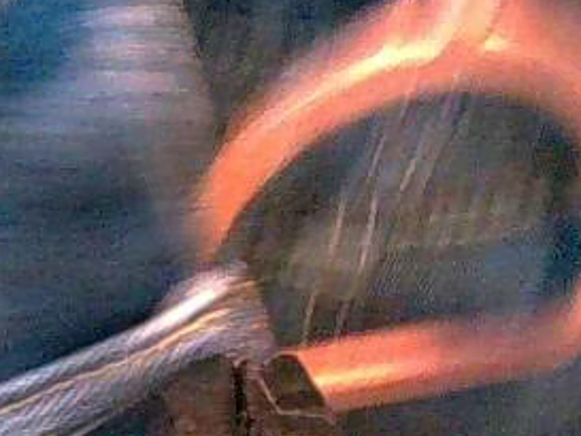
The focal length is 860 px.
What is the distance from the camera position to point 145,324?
107mm

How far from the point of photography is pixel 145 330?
10.5 centimetres

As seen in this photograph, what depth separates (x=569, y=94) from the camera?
14.3cm

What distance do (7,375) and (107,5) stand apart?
0.049 metres

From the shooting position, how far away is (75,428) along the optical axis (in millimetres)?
105

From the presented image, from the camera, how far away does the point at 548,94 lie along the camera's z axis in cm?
14.4

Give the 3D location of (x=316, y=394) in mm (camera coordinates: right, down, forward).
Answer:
(3, 19, 91)

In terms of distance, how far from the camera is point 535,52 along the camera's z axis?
0.139 m

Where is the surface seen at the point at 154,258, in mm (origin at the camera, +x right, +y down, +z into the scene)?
(-18, 5, 110)

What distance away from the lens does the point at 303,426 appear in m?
0.084

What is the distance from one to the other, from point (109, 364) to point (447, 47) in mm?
71

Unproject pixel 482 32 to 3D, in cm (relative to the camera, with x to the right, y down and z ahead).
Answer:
(2.8, -2.7, 13.7)

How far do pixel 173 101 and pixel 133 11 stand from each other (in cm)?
1.2

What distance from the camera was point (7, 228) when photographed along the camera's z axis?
0.344ft

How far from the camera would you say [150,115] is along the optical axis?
10.9 centimetres
